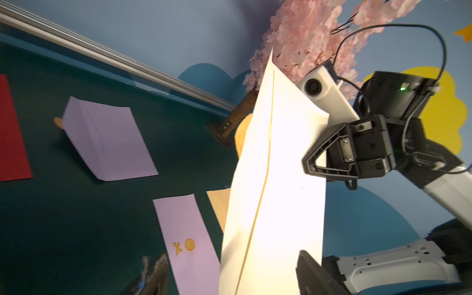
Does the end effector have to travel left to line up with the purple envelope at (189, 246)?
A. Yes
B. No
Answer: A
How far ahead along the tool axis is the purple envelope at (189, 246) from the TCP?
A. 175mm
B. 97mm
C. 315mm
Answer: A
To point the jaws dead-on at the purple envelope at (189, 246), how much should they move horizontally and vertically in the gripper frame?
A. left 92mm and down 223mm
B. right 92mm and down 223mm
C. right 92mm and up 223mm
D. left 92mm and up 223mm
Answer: A
